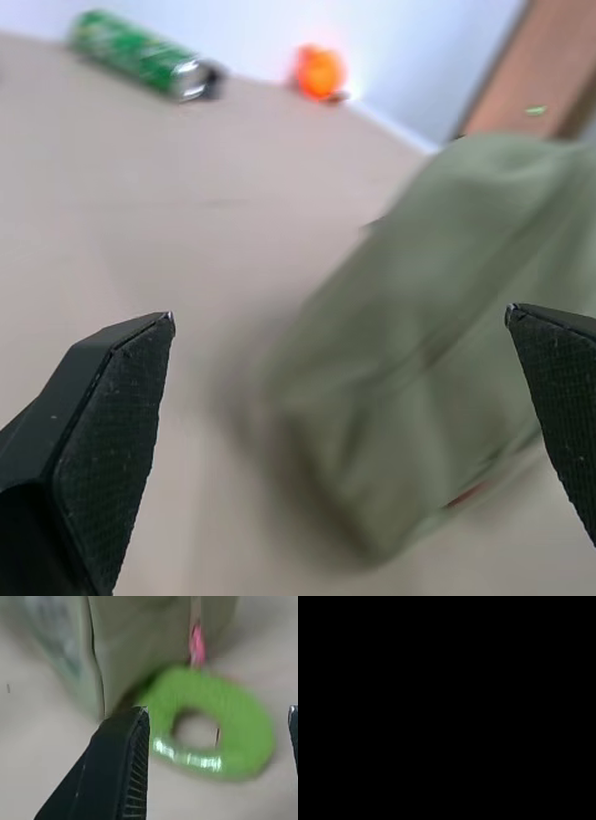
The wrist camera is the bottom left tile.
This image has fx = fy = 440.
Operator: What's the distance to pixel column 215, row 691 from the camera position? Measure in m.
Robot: 0.223 metres
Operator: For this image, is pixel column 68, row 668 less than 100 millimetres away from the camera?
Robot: no
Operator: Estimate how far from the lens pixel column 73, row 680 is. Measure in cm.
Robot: 22.7 centimetres
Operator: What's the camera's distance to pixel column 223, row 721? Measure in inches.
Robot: 8.6 inches
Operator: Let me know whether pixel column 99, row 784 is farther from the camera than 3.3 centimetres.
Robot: yes
